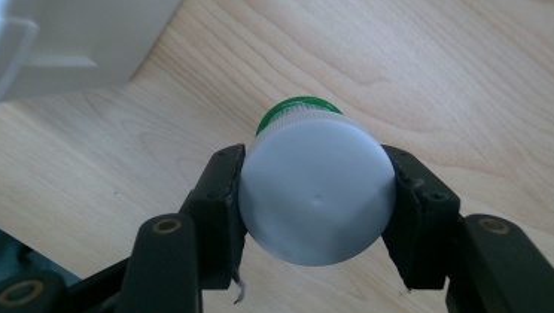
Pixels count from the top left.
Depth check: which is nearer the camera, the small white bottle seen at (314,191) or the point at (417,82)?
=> small white bottle seen at (314,191)
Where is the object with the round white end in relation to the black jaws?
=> It is between the two black jaws.
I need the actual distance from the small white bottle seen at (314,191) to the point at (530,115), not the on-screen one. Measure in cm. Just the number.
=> 20.2
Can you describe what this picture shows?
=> Two black gripper jaws hold an object with a round white end and some green behind it. Below is a surface with a light wood grain. Part of a white object shows in the top left corner, and something dark is in the bottom left corner.
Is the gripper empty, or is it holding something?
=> The gripper is closed around an object and holding it.
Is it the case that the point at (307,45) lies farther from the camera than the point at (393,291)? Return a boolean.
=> False
